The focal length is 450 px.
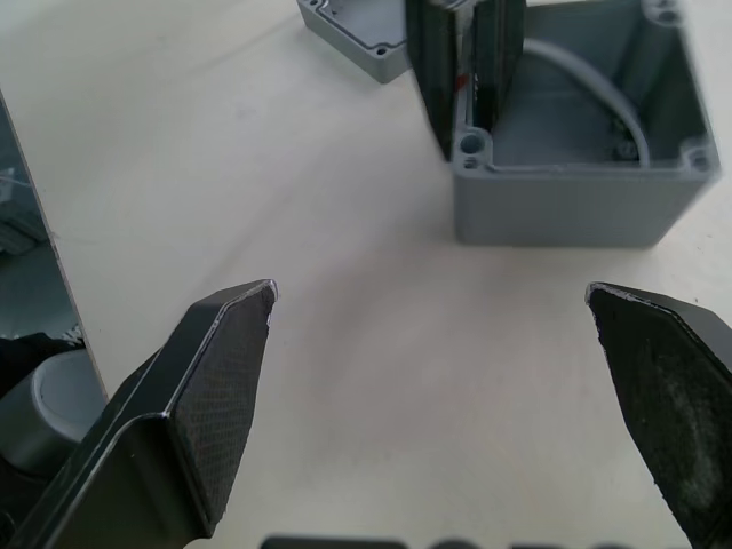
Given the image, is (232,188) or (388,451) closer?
(388,451)

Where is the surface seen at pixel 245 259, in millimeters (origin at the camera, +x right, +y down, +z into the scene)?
(-51, -5, 189)

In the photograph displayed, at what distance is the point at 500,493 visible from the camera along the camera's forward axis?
13.1 centimetres

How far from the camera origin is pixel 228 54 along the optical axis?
256 mm

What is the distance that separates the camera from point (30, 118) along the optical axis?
26.9 centimetres

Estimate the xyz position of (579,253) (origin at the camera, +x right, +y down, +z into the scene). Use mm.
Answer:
(76, -6, 160)

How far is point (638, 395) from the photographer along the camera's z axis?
81 millimetres

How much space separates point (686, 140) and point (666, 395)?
96 millimetres

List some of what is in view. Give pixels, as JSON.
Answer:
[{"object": "box", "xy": [582, 173]}]

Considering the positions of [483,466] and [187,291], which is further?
[187,291]

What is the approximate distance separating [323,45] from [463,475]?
0.221 metres

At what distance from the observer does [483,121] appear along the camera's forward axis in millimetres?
154

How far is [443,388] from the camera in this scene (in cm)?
14.8

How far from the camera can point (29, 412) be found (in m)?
0.297

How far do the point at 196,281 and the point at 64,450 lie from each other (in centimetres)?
20.1

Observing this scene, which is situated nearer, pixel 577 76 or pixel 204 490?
pixel 204 490

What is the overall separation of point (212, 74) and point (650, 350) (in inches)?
9.97

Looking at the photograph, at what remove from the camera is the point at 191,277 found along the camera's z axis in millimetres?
191
